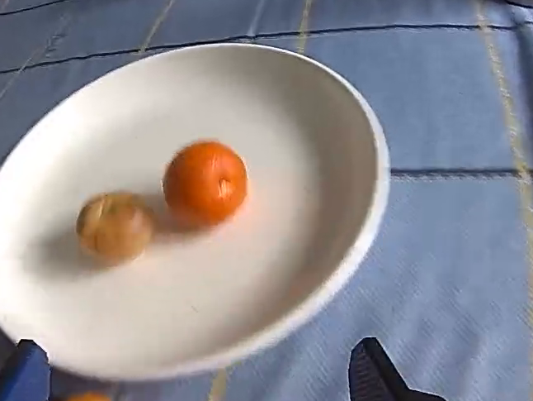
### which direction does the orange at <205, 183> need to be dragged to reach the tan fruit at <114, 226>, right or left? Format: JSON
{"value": "left"}

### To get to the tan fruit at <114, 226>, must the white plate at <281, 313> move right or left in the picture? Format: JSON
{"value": "left"}

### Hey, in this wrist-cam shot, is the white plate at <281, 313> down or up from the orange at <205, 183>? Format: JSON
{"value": "down"}

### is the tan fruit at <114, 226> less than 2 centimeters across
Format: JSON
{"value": false}

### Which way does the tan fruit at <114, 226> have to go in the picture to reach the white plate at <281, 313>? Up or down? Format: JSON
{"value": "down"}

